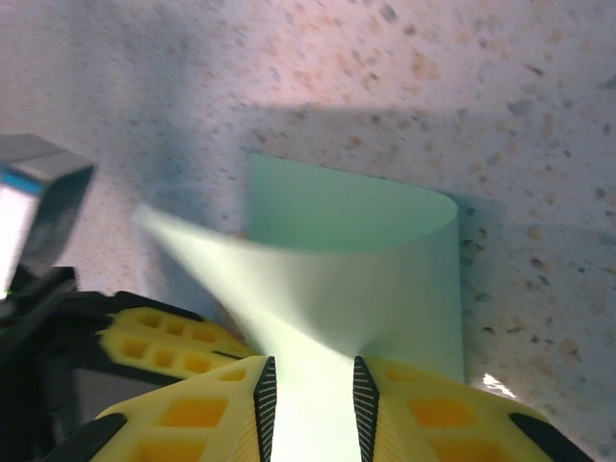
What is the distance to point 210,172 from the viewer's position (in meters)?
0.161

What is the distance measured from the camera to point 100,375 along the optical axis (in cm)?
11.9

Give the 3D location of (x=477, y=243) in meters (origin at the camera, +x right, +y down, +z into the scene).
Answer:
(0.040, 0.002, 0.089)

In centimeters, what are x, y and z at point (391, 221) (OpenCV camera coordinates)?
(2.3, -0.4, 10.4)

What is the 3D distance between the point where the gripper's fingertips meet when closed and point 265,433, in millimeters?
18

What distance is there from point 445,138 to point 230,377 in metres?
0.073

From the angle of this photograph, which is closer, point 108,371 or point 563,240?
point 563,240

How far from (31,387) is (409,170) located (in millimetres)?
137

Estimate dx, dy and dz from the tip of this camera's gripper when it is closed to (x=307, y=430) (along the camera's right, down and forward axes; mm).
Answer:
(-2, 45, 60)

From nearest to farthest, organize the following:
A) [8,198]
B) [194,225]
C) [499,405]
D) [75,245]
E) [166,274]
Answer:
[499,405] < [8,198] < [194,225] < [166,274] < [75,245]

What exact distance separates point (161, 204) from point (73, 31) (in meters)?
0.141

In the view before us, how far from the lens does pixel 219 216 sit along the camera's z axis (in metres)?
0.162

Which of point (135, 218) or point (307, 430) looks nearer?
point (307, 430)

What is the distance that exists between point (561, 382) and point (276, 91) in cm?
11.2

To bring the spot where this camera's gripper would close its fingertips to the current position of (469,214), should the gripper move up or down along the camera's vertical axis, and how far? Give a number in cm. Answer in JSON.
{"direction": "up", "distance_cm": 4.0}

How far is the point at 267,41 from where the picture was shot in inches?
4.85

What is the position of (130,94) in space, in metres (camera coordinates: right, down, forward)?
(-0.096, -0.075, 0.200)

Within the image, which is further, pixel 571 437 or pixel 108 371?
pixel 108 371

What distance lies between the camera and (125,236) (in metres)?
0.243

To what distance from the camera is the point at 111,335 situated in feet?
0.450

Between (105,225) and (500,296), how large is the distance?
26.0cm

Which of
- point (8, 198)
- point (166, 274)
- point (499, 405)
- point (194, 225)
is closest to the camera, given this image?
point (499, 405)

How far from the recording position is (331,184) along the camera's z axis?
116mm

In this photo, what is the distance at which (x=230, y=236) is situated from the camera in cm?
15.9

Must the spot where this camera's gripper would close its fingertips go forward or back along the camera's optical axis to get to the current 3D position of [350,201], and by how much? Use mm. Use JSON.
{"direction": "forward", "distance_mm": 19}

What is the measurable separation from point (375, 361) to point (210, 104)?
11.9cm

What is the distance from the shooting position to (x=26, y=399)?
12.2 cm
